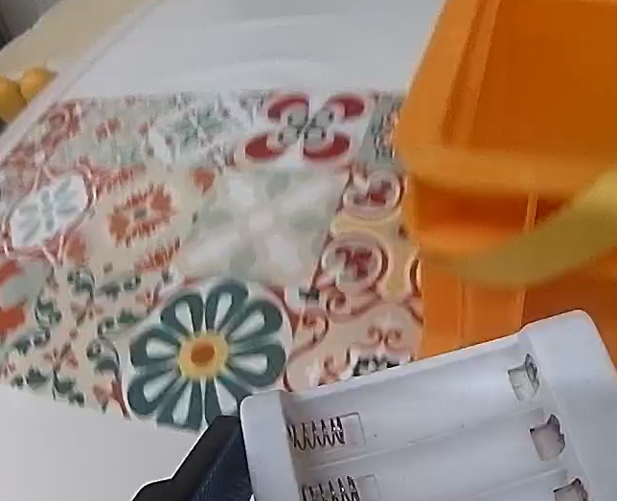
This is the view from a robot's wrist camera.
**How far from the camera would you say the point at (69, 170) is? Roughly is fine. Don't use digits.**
four hundred fifty-seven millimetres

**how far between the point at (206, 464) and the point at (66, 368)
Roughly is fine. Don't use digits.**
two hundred fifty-two millimetres

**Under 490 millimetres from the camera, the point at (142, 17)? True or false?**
false

